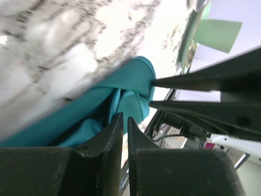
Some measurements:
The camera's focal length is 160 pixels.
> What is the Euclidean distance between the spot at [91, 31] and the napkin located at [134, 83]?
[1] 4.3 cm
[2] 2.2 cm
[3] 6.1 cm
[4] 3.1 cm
[3]
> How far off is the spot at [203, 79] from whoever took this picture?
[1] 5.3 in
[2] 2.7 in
[1]
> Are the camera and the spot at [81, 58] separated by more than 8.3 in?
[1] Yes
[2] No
[2]
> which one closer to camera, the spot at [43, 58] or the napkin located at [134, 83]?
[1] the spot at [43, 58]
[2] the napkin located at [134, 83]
[1]
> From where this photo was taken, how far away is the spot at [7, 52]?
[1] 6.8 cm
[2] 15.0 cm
[1]
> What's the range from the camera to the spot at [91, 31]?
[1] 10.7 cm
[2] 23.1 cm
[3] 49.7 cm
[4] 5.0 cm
[1]
